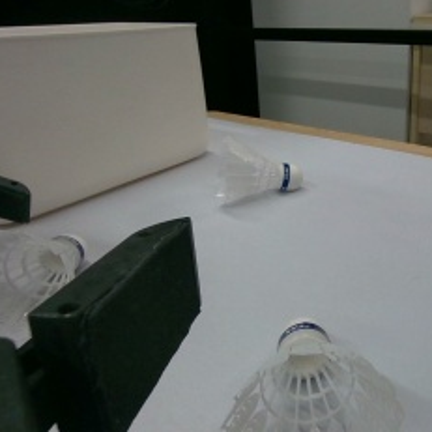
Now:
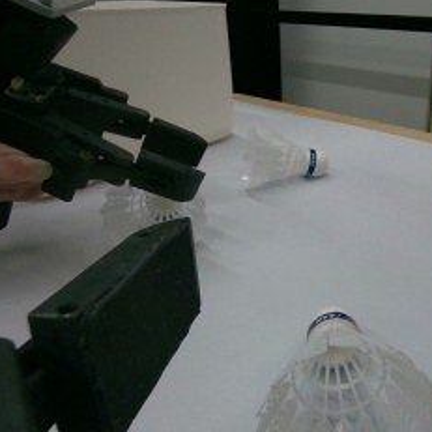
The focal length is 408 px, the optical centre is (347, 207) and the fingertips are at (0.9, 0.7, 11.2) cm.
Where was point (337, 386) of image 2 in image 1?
[308, 396]
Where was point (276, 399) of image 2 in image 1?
[243, 411]
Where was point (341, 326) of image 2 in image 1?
[309, 336]
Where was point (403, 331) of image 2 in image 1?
[375, 339]
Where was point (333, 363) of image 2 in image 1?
[304, 374]
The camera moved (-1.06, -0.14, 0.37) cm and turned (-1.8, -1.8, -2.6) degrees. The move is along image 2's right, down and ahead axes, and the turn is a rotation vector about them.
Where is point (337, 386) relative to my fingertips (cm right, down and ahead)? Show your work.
Match in image 1: (308, 396)
Lens distortion: small
Without the rotation = (308, 396) rotated by (1.8, 1.8, 2.6) degrees = (313, 379)
Disparity in x = 313 - 337 = -24 px
Pixels from centre = 313 - 347 = -34 px
Depth = (focal length · move right - pixels from centre · move ahead) / disparity = (408 · (-1.06) - (-34) · 0.37) / (-24) = (-432.48 - (-12.58)) / (-24) = -419.9 / (-24) = 17.5 cm
Right of the camera = (x - centre x) · depth / focal length = (337 - 347) · 17.5 / 408 = -0.4 cm
Down from the camera = (y - centre y) · depth / focal length = (386 - 207) · 17.5 / 408 = 7.7 cm
Offset = (right, down, depth) - fingertips = (-0.4, 7.7, 17.5) - (0.9, 0.7, 11.2) = (-1.3, 7.0, 6.3) cm
Would closing now pinch that exact spot? no
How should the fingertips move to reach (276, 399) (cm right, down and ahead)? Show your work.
Match in image 1: (243, 411)
Lens distortion: small
Without the rotation = (243, 411) rotated by (1.8, 1.8, 2.6) degrees = (249, 389)
Disparity in x = 249 - 276 = -27 px
Pixels from centre = 249 - 347 = -98 px
Depth = (focal length · move right - pixels from centre · move ahead) / disparity = (408 · (-1.06) - (-98) · 0.37) / (-27) = (-432.48 - (-36.26)) / (-27) = -396.22 / (-27) = 14.7 cm
Right of the camera = (x - centre x) · depth / focal length = (276 - 347) · 14.7 / 408 = -2.6 cm
Down from the camera = (y - centre y) · depth / focal length = (399 - 207) · 14.7 / 408 = 6.9 cm
Offset = (right, down, depth) - fingertips = (-2.6, 6.9, 14.7) - (0.9, 0.7, 11.2) = (-3.5, 6.2, 3.5) cm
Would closing now pinch that exact spot? no
